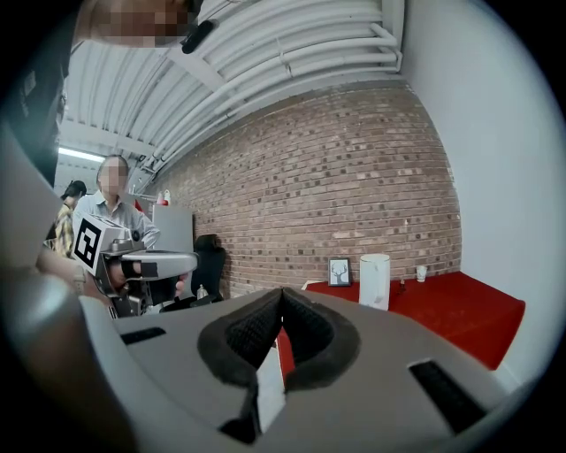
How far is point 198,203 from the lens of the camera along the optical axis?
5.036ft

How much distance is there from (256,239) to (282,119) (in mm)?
1193

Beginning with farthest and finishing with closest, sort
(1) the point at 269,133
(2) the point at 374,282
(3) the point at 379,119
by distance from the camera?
(1) the point at 269,133 → (3) the point at 379,119 → (2) the point at 374,282

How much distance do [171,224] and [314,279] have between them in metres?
1.544

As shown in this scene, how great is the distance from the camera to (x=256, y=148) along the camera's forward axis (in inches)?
48.01

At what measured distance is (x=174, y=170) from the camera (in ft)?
6.203

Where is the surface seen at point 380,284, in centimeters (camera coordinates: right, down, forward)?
(40.1, 24.9, 45.1)

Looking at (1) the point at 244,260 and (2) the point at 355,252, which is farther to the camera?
(1) the point at 244,260

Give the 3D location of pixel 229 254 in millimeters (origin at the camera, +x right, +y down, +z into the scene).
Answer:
(-550, 315, 1307)

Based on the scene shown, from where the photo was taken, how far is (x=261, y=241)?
116.7 cm

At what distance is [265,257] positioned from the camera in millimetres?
1146

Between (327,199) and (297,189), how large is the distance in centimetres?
25.1

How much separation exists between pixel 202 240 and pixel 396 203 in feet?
5.790

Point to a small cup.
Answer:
(421, 274)

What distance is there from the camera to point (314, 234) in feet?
3.259

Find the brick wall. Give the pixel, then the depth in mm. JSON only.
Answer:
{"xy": [354, 186], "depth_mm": 888}

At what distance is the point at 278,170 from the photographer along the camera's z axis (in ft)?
3.675

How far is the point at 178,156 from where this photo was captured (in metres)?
1.833

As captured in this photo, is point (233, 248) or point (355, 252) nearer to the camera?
point (355, 252)
